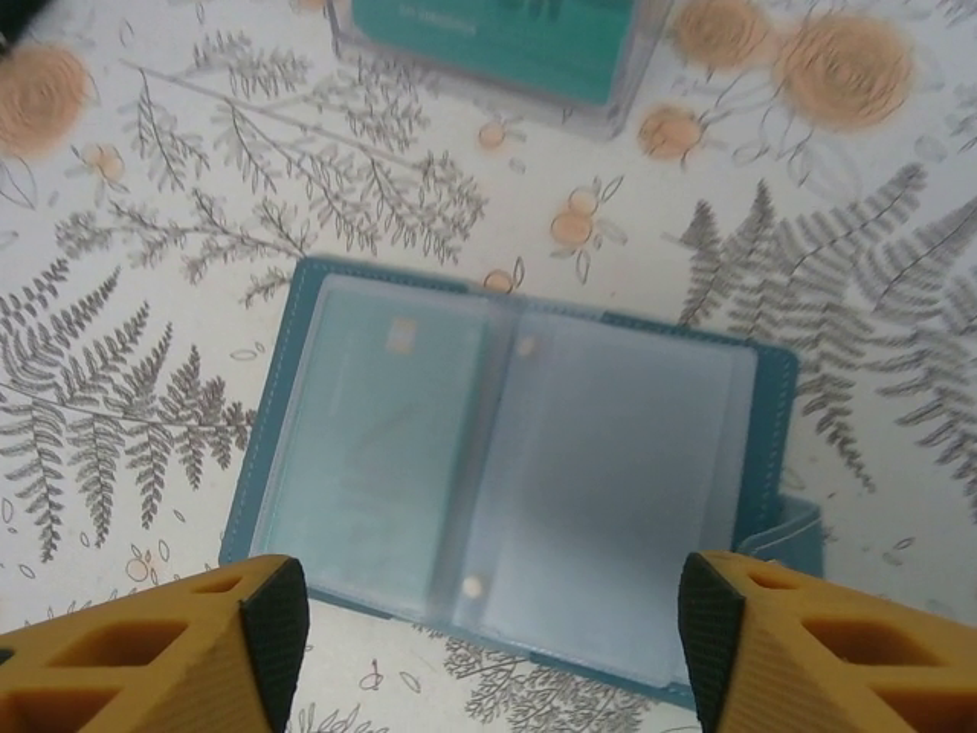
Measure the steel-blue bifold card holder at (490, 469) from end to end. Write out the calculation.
Physical span ≈ 17.4 cm
Edge pixels: (262, 399), (819, 550)
Span in the image = √((819 - 262)² + (550 - 399)²) = 577 px
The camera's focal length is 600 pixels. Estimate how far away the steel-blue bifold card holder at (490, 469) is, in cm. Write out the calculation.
Depth = focal length · physical span / span in the image = 600 · 17.4 / 577 = 18.1 cm
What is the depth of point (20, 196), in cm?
22.5
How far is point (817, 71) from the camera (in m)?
0.191
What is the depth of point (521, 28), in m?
0.179
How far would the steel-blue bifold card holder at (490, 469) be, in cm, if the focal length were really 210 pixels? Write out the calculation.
Depth = focal length · physical span / span in the image = 210 · 17.4 / 577 = 6.3 cm
